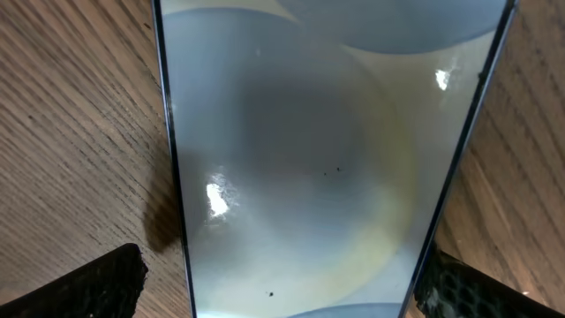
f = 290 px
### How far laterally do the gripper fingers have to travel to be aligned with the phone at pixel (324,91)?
11 millimetres right

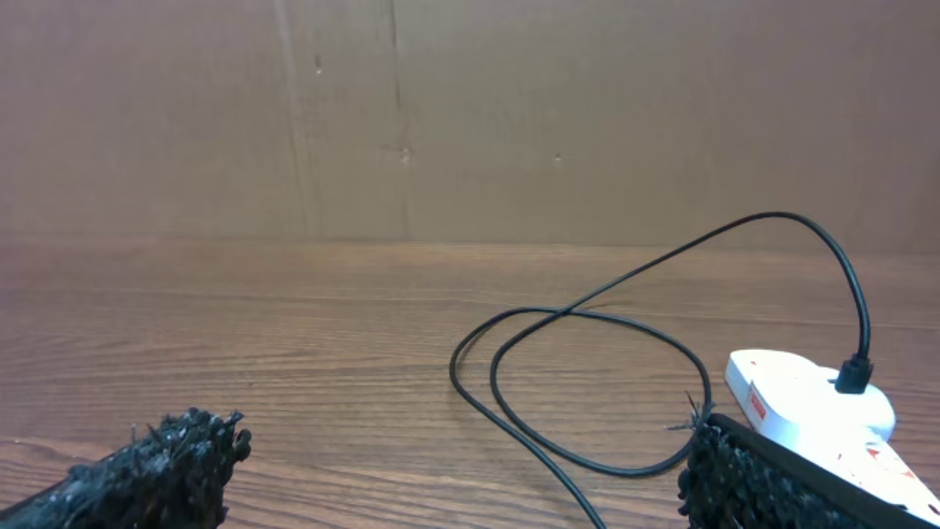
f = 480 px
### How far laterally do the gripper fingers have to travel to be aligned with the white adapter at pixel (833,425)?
206 millimetres right

